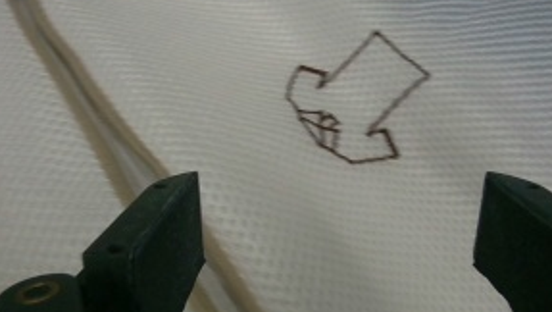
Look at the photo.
depth reading for pixel <185, 155>: 17.0 cm
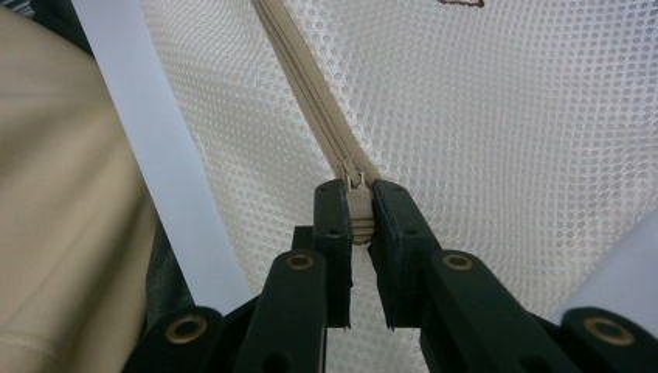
depth reading for pixel <64, 198>: 20.2 cm
